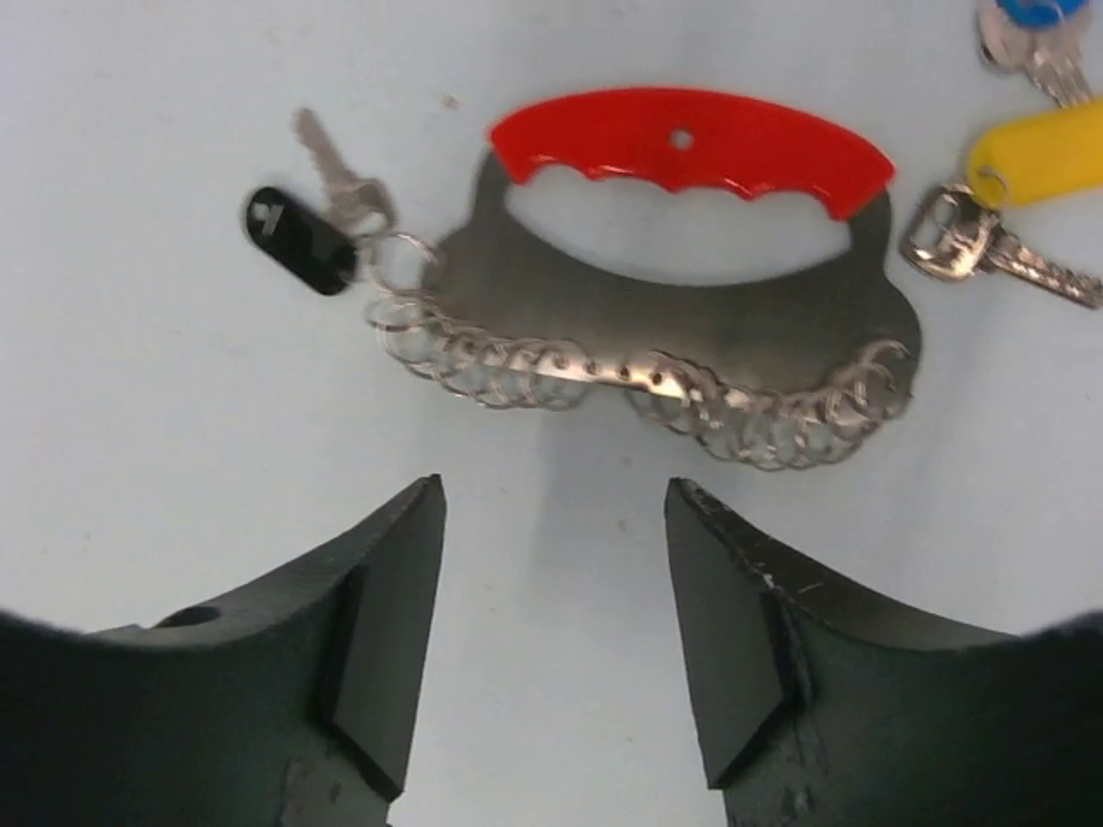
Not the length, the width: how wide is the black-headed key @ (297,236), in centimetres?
2.1 cm
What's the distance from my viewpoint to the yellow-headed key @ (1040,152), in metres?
0.173 m
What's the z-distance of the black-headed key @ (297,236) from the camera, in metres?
0.225 m
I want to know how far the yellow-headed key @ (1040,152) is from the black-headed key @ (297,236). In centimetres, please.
21.9 cm
